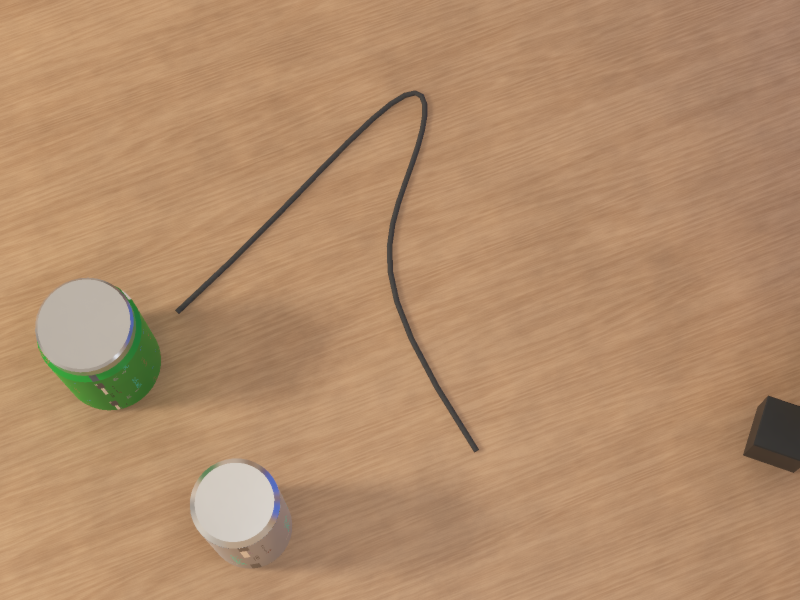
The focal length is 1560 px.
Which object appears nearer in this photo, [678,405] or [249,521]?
[249,521]

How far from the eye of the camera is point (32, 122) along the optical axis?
1.352 m

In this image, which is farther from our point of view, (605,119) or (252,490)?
(605,119)

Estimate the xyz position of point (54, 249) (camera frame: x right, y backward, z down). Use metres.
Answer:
(-0.292, -1.317, -0.043)

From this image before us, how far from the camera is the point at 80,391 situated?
121.6 cm

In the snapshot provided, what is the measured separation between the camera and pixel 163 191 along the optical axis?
4.370 feet

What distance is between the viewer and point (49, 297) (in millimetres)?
1179

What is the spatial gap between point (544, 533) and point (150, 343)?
34.8 cm

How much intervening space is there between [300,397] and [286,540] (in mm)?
123

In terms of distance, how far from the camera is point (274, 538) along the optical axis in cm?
116.3

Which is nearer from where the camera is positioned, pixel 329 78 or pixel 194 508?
pixel 194 508

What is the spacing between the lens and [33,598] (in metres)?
1.232

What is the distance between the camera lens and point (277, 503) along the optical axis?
113.2cm

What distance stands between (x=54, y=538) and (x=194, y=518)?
17.6 cm

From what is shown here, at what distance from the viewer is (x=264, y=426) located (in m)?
1.271

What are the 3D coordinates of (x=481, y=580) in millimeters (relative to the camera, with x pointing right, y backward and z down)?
(65, -1233, 222)
